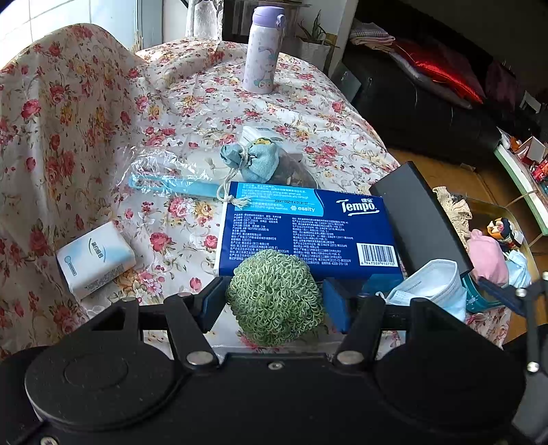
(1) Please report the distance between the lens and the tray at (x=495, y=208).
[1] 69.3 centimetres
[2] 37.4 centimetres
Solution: [2]
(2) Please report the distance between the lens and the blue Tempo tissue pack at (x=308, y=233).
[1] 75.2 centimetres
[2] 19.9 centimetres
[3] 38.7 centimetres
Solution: [2]
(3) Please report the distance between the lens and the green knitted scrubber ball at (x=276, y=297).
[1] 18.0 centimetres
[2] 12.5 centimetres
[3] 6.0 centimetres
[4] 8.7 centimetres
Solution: [2]
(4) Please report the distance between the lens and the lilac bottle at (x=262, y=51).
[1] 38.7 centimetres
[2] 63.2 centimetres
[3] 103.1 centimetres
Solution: [1]
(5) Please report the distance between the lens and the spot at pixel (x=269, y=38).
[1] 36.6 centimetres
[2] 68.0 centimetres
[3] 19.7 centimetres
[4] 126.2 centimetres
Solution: [1]
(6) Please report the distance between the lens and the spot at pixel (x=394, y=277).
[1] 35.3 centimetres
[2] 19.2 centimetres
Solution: [2]
